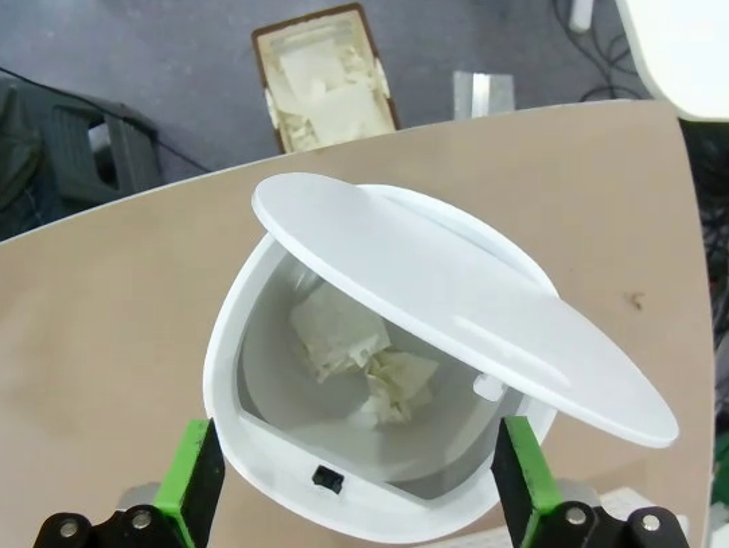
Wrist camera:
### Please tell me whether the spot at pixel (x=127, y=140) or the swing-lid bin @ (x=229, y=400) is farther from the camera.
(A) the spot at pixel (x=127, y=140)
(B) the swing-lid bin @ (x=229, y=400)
A

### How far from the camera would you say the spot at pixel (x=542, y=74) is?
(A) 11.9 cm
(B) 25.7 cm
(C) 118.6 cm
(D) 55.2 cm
C

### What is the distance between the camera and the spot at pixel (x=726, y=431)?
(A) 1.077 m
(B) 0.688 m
A

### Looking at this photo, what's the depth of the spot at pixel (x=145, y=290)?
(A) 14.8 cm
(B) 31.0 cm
B

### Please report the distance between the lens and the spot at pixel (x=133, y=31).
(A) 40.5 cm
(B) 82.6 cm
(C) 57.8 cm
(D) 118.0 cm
D

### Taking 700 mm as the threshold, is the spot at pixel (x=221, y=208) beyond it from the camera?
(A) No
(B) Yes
A

